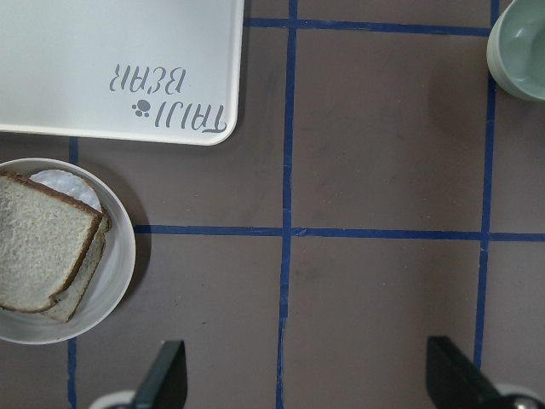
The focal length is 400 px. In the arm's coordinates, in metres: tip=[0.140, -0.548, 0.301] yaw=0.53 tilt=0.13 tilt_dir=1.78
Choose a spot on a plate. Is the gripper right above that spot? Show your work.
Plate: at (21, 328)
Going straight down, the gripper lands at: (275, 257)
Gap right in the image ≈ -0.291 m
Gap up in the image ≈ -0.074 m
Image right, in the arm's axes = (cos(yaw), sin(yaw)) = (cos(0.53), sin(0.53)) = (0.863, 0.506)
Image up, in the arm's axes = (-sin(yaw), cos(yaw)) = (-0.506, 0.863)
Move = gap right × image right + gap up × image up = -0.291 × (0.863, 0.506) + (-0.074) × (-0.506, 0.863) = (-0.214, -0.211) m
New position = tip + move = (0.140, -0.548) + (-0.214, -0.211) = (-0.074, -0.759) m
Distance to move = √((-0.214)² + (-0.211)²) = 0.301 m
Lined up (within 0.02 m)? 0.301 ≥ 0.02, so no
